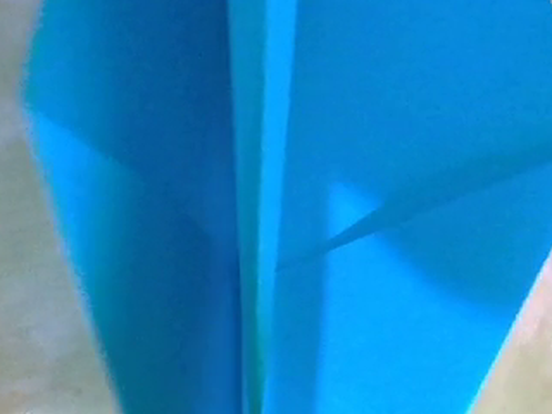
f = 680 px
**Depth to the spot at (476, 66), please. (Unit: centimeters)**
roughly 9.8 cm

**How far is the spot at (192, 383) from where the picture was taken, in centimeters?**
roughly 10.4 cm

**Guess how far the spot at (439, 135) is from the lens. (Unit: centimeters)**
roughly 9.8 cm

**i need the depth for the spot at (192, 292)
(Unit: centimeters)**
roughly 10.2 cm

